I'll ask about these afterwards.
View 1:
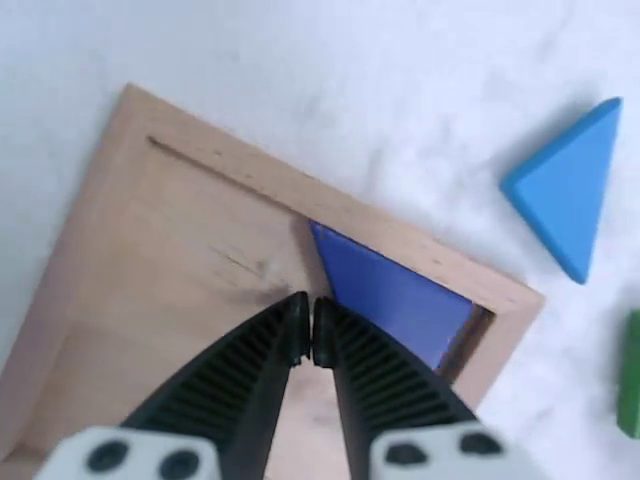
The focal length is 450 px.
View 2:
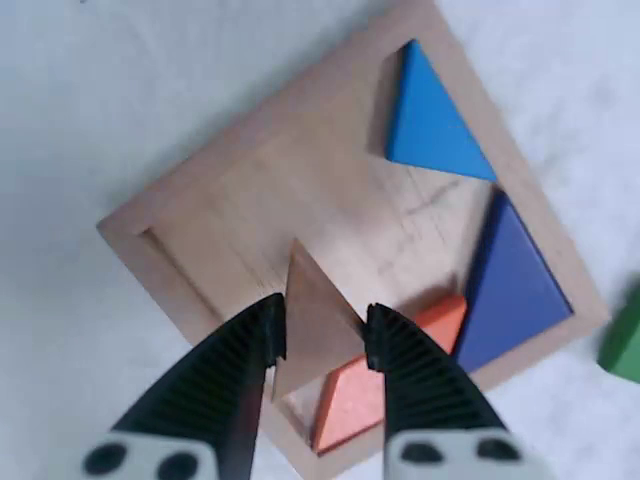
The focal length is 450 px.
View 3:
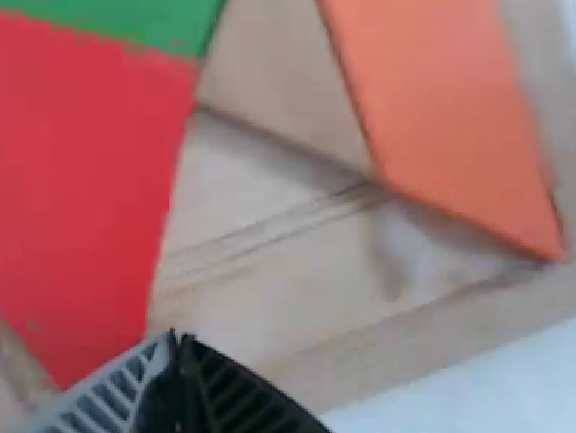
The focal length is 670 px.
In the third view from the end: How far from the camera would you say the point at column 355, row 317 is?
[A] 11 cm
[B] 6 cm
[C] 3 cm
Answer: A
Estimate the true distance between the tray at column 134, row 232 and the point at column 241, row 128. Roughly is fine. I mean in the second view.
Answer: 5 cm
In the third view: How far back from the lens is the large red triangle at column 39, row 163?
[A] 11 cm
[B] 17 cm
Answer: A
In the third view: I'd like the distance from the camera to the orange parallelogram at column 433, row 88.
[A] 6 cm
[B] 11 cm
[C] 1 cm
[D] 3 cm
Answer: B
